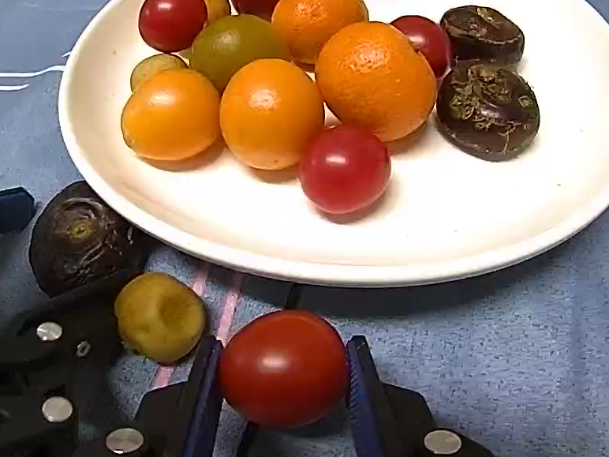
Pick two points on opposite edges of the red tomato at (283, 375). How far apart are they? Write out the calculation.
Actual size ≈ 2.8 cm
Edges: (283, 310), (283, 427)
Size in pixels = 427 - 310 = 117 px
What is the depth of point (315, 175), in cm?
15.4
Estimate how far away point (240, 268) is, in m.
0.128
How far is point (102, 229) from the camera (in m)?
0.158
